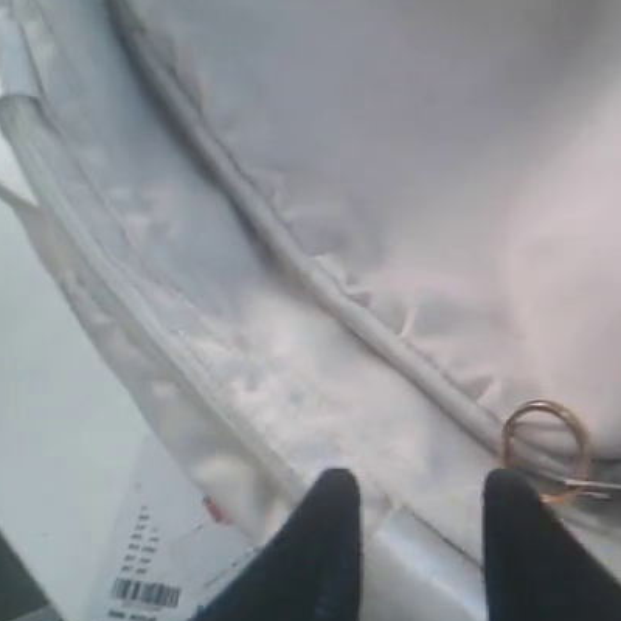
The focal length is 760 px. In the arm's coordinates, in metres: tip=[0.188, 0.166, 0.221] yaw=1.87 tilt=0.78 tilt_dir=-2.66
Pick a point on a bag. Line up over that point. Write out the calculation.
Bag: pixel (350, 221)
Where the gripper would land: (469, 586)
Offset right in the image ≈ -0.049 m
Offset up in the image ≈ 0.143 m
Image right, in the arm's axes = (cos(yaw), sin(yaw)) = (cos(1.87), sin(1.87)) = (-0.295, 0.956)
Image up, in the arm's axes = (-sin(yaw), cos(yaw)) = (-0.956, -0.295)
Move = offset right × image right + offset up × image up = -0.049 × (-0.295, 0.956) + 0.143 × (-0.956, -0.295) = (-0.122, -0.089) m
Goal = tip + move = (0.188, 0.166) + (-0.122, -0.089) = (0.066, 0.077) m
Distance to move = √((-0.122)² + (-0.089)²) = 0.151 m
Lined up to begin with (within 0.02 m)? 0.151 ≥ 0.02, so no
